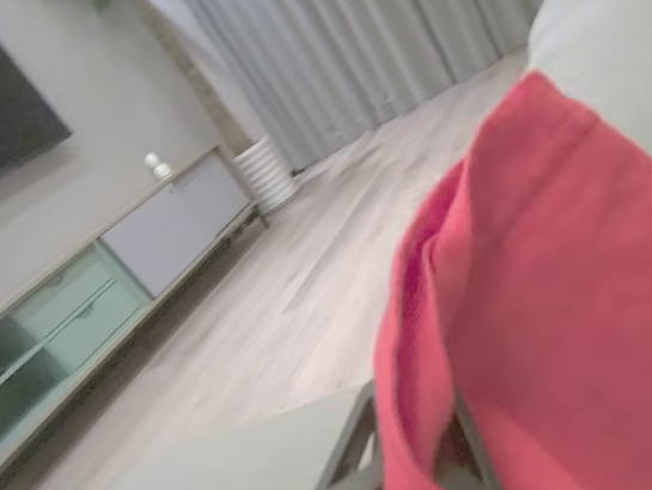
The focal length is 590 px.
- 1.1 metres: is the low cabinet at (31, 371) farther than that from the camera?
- yes
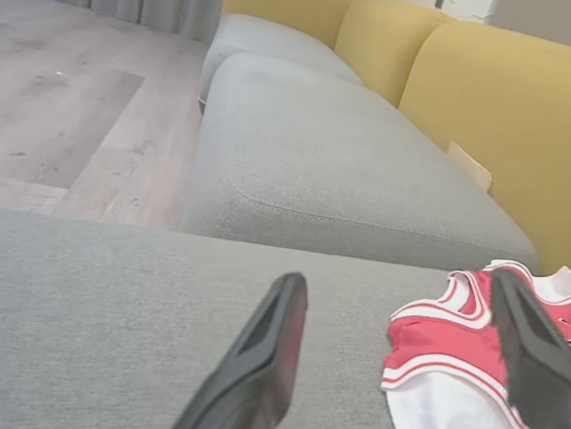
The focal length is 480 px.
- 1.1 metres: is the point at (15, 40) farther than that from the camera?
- yes
